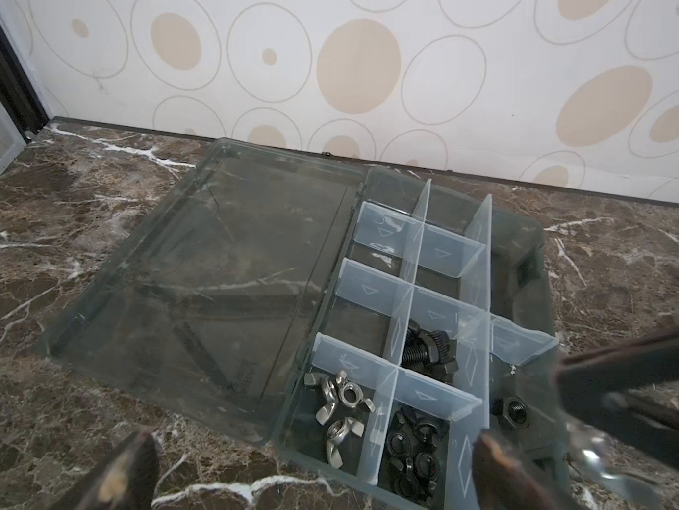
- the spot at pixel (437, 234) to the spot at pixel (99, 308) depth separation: 6 cm
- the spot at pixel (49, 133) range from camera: 39 cm
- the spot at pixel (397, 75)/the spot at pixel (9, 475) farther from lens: The spot at pixel (397, 75)
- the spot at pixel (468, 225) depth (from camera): 40 cm
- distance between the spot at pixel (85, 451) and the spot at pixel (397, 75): 48 cm
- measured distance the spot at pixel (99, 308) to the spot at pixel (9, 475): 12 cm
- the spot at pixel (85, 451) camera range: 22 cm
